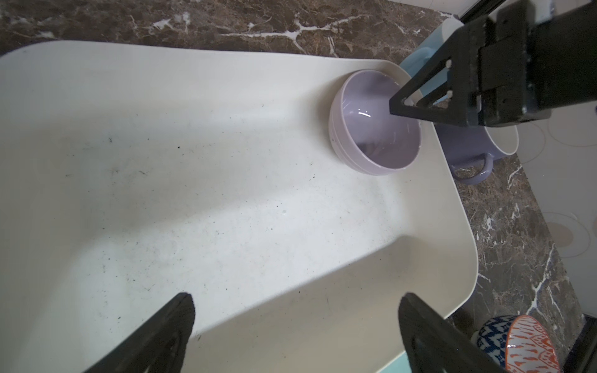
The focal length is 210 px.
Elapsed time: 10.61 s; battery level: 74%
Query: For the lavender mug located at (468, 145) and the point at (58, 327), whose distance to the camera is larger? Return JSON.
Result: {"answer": "lavender mug located at (468, 145)"}
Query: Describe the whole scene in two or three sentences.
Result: A large white bin sits on a dark marble-patterned surface, with a single light purple cup or bowl inside it near the top right corner. A black robot arm or gripper reaches in from the upper right, and two dark gripper fingers show along the bottom edge. Other dishes sit outside the bin on the right, including a purple mug and a colourfully patterned piece at the bottom right.
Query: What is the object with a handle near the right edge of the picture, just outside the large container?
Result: It is a lavender mug.
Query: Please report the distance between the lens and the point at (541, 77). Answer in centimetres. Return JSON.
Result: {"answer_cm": 14.0}
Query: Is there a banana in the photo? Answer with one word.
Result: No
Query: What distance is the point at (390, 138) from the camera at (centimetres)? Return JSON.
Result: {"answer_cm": 26.7}
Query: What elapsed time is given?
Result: The elapsed time is 10.61 s.
